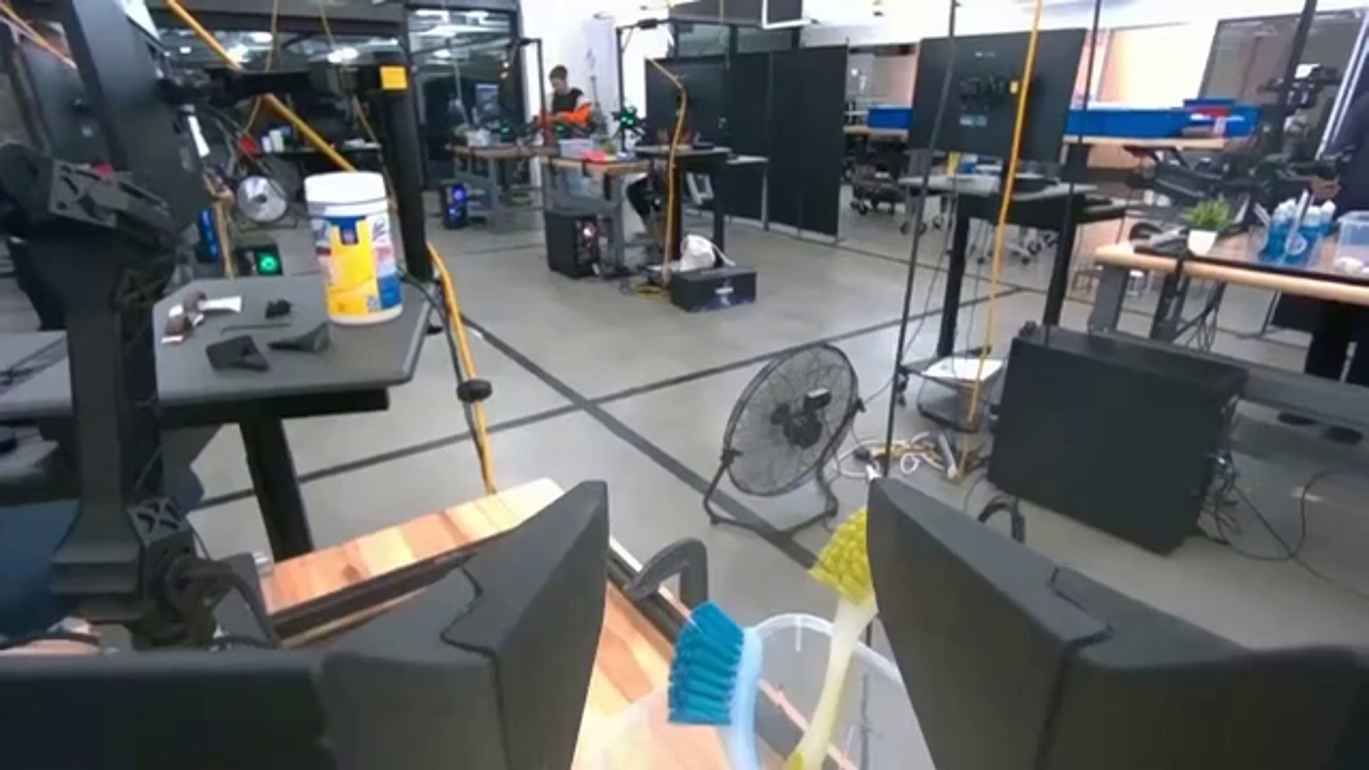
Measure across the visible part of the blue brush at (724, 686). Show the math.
True size: about 4.9 cm
Edges: (670, 685), (756, 687)
Size in pixels = sqrt((756 - 670)^2 + (687 - 685)^2) = 86 px
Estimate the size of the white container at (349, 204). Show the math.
True size: about 21.7 cm
Edges: (342, 171), (367, 323)
Size in pixels = sqrt((367 - 342)^2 + (323 - 171)^2) = 154 px
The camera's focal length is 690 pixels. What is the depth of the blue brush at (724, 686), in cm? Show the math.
Distance from the camera = focal length * true size / size in pixels = 690 * 4.9 / 86 = 39.3 cm
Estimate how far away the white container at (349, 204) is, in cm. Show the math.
Distance from the camera = focal length * true size / size in pixels = 690 * 21.7 / 154 = 97.2 cm
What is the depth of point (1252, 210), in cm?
229.4
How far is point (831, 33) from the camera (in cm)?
541.6
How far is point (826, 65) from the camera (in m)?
5.15
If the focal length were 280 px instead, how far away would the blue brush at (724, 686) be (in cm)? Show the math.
Distance from the camera = focal length * true size / size in pixels = 280 * 4.9 / 86 = 16.0 cm
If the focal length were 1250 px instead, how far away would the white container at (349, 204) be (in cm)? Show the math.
Distance from the camera = focal length * true size / size in pixels = 1250 * 21.7 / 154 = 176.1 cm
